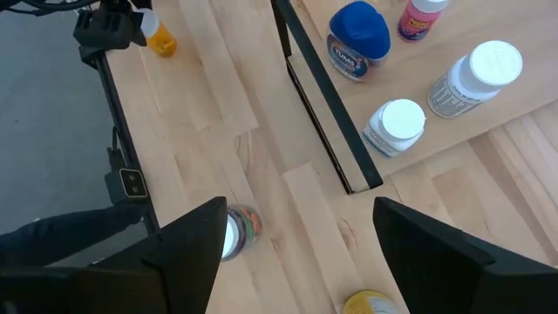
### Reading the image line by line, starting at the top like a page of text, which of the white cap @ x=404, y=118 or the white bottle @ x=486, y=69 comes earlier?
the white bottle

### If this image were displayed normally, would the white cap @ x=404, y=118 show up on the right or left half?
right

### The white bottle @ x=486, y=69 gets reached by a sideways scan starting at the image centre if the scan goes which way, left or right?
right

